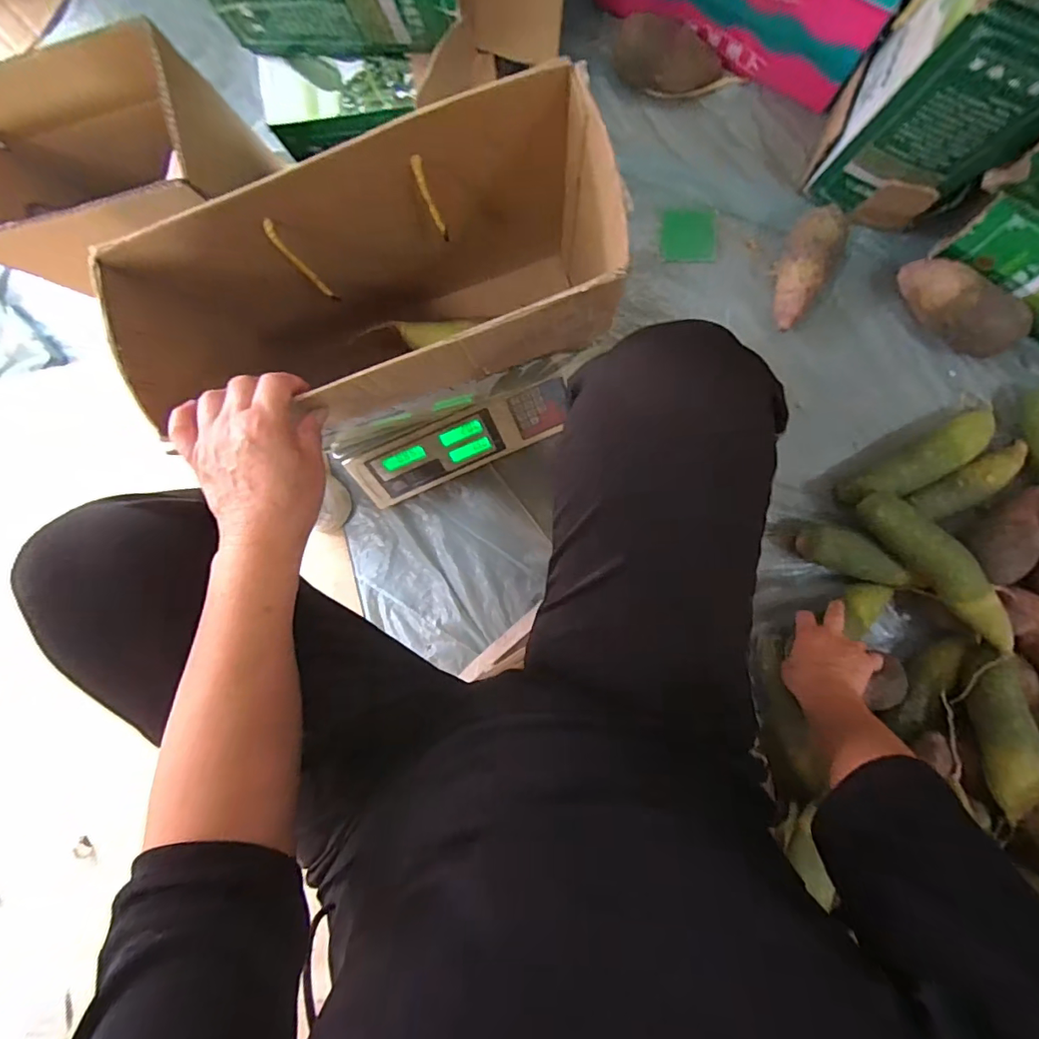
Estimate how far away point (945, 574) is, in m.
0.550
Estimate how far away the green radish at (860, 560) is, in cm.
64.2
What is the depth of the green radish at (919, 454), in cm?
63.6
